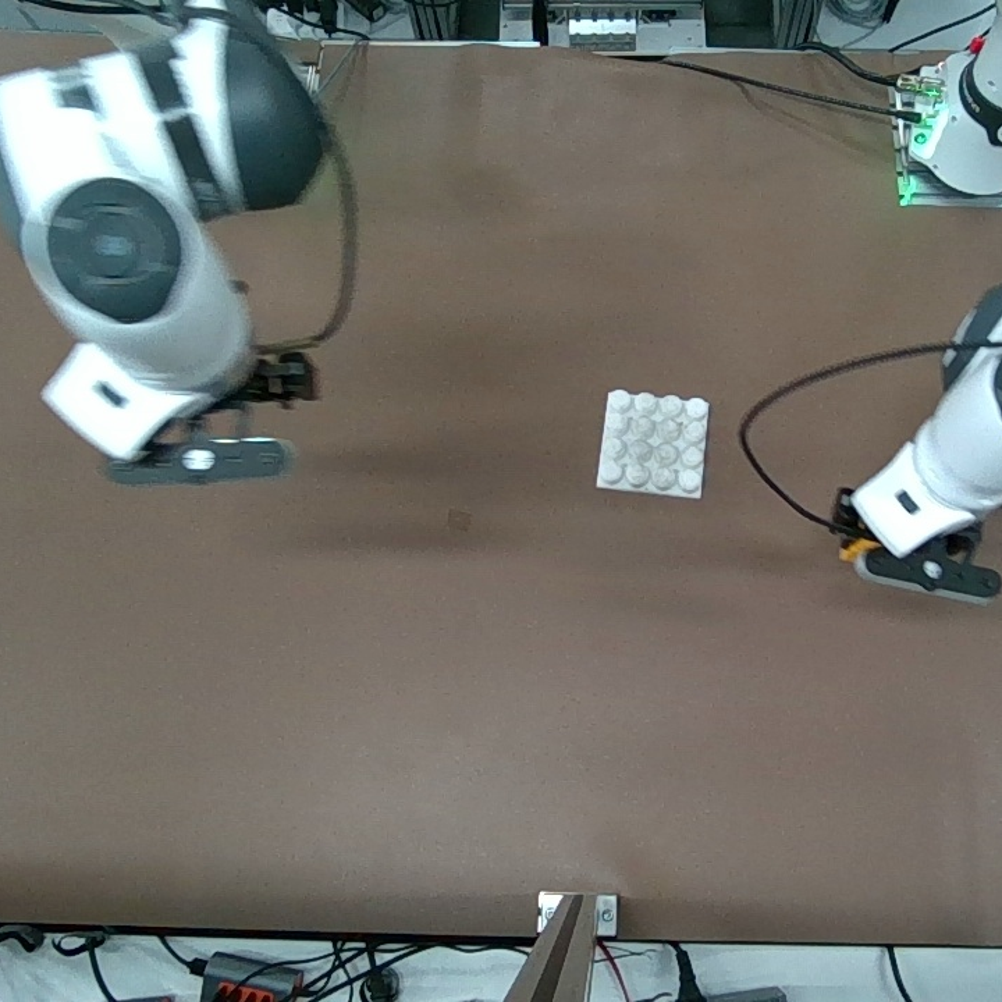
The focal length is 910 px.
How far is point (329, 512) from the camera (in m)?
1.12
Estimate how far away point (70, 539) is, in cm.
110.6
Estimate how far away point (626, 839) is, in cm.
99.2
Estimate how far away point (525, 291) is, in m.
1.22
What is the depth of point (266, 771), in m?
1.01
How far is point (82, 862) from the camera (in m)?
0.98
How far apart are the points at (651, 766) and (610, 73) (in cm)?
96.8
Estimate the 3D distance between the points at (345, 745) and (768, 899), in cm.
49.3
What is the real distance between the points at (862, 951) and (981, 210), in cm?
95.9
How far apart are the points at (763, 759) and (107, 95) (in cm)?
86.3
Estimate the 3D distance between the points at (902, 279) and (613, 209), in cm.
40.1
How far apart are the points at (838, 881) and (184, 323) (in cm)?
85.7
